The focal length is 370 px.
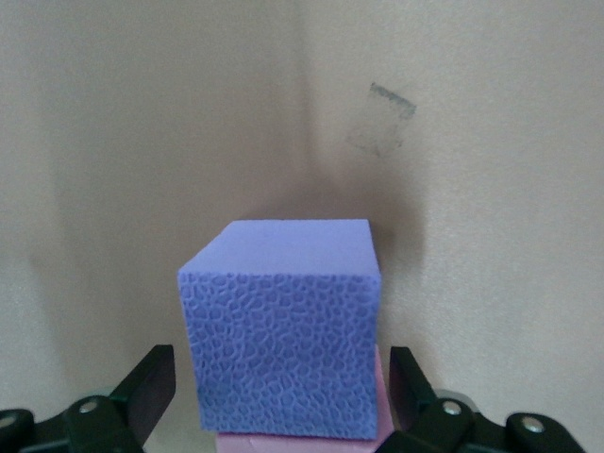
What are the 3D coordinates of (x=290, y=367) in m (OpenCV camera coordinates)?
(-0.004, 0.041, 0.110)

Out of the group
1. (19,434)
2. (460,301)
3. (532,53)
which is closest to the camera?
(19,434)

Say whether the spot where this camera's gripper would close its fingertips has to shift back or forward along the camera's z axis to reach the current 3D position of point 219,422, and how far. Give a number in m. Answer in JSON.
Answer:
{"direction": "back", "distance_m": 0.045}

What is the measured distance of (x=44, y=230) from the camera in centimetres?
17.3

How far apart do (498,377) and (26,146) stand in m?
0.243

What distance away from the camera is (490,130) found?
0.467 feet

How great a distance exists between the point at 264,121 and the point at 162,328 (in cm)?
11.3

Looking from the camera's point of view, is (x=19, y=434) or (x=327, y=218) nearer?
(x=19, y=434)

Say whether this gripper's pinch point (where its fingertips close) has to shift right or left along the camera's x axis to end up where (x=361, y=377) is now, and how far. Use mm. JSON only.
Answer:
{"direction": "right", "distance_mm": 27}

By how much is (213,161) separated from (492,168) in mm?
115

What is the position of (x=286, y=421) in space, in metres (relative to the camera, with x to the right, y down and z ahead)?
(-0.006, 0.061, 0.116)

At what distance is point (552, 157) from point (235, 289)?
5.20 inches

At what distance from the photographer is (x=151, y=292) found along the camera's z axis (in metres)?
0.177

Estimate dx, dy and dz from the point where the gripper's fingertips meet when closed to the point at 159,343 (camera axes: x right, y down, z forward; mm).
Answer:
(-63, -5, 20)

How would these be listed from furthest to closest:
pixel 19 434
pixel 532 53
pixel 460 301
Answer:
1. pixel 460 301
2. pixel 532 53
3. pixel 19 434

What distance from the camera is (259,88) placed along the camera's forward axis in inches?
5.74

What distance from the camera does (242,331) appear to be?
10.8 centimetres

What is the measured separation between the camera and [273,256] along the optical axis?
117 millimetres

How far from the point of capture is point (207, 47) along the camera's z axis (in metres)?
0.143

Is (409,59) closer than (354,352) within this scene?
No

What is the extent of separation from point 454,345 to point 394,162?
0.091 meters

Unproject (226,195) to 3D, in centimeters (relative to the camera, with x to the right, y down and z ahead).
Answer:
(-3.5, -1.5, 16.0)

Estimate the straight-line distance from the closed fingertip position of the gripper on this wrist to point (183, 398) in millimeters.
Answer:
68

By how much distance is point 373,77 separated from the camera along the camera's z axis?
14.1 cm

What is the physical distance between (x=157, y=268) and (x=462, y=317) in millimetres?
144

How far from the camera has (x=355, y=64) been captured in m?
0.140

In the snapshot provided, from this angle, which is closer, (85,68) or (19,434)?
(19,434)
